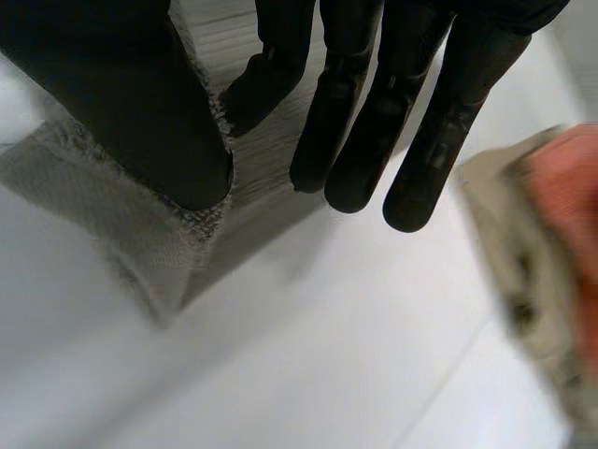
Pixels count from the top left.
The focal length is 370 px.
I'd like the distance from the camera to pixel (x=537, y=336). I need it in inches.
Pixel (x=537, y=336) sits about 9.9 inches away.
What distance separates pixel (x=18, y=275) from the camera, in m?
0.123 meters, roughly.
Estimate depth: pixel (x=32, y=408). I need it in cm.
Somewhere near 11.8 centimeters.
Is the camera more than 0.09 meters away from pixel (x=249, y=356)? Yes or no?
yes
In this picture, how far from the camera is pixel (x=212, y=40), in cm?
18.6 centimeters or so.
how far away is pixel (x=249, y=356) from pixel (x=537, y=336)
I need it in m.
Best guess: 0.209 meters.
